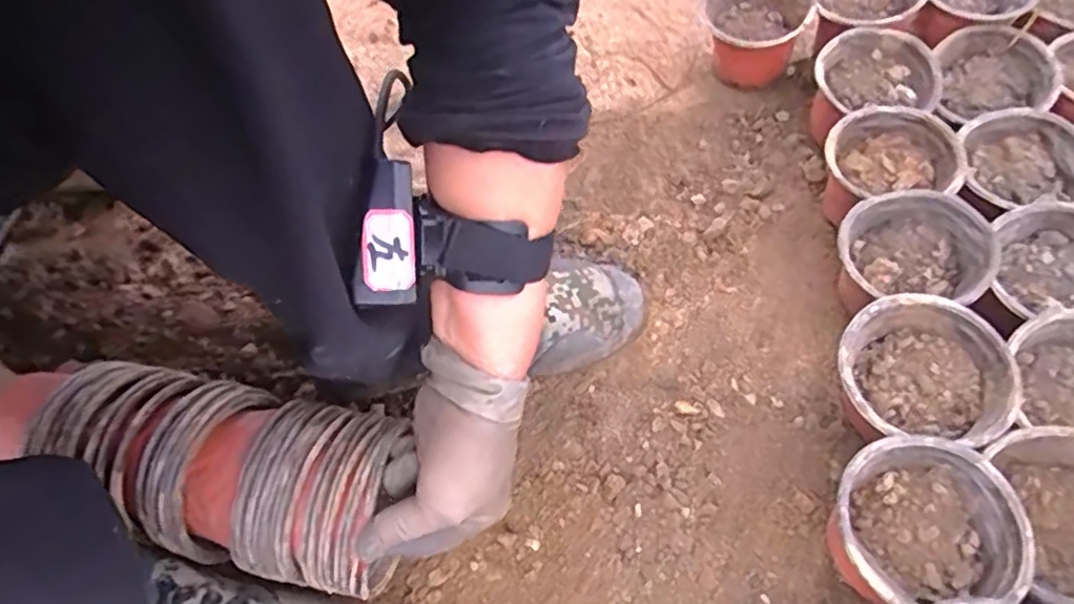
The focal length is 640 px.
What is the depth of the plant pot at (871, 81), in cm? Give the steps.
Edges: (814, 80), (942, 80)
True size ≈ 10.9 cm
Size in pixels = 942 - 814 = 128 px
Distance from the camera = focal length × true size / size in pixels = 640 × 10.9 / 128 = 54.5 cm
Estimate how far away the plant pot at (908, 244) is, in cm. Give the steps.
Edges: (836, 249), (999, 249)
True size ≈ 11.7 cm
Size in pixels = 999 - 836 = 163 px
Distance from the camera = focal length × true size / size in pixels = 640 × 11.7 / 163 = 45.9 cm
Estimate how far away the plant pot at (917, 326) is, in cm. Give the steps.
Edges: (837, 371), (1018, 372)
True size ≈ 11.7 cm
Size in pixels = √((1018 - 837)² + (372 - 371)²) = 181 px
Distance from the camera = focal length × true size / size in pixels = 640 × 11.7 / 181 = 41.4 cm
